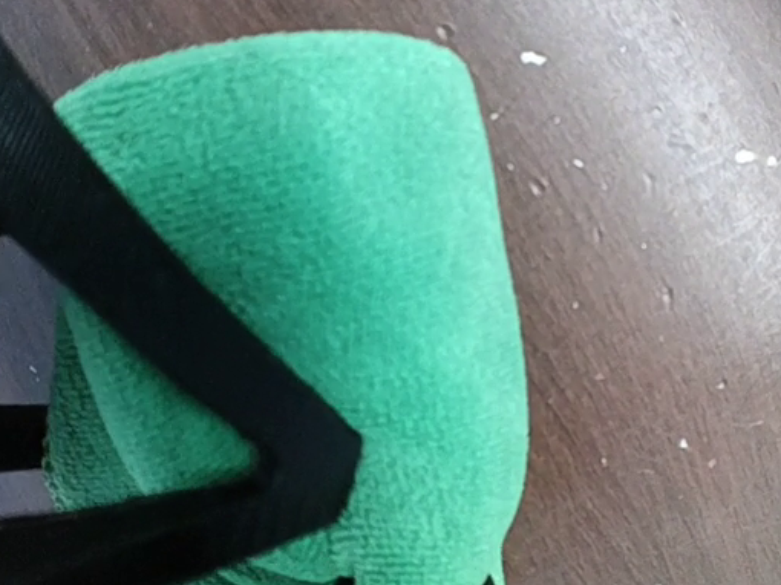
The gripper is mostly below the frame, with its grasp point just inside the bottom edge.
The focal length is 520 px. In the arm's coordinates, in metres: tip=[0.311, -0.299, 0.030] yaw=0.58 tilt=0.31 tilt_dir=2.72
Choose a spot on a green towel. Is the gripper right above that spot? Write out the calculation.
Green towel: pixel (310, 167)
Going straight down, the gripper lands at: (432, 516)
Gap right in the picture ≈ -0.012 m
Gap up in the picture ≈ 0.075 m
Picture right, in the arm's axes = (cos(yaw), sin(yaw)) = (cos(0.58), sin(0.58)) = (0.836, 0.548)
Picture up, in the arm's axes = (-sin(yaw), cos(yaw)) = (-0.548, 0.836)
Move = gap right × picture right + gap up × picture up = -0.012 × (0.836, 0.548) + 0.075 × (-0.548, 0.836) = (-0.051, 0.056) m
New position = tip + move = (0.311, -0.299) + (-0.051, 0.056) = (0.260, -0.243) m
Length of the move = √((-0.051)² + 0.056²) = 0.076 m
Lined up (within 0.02 m)? 0.076 ≥ 0.02, so no
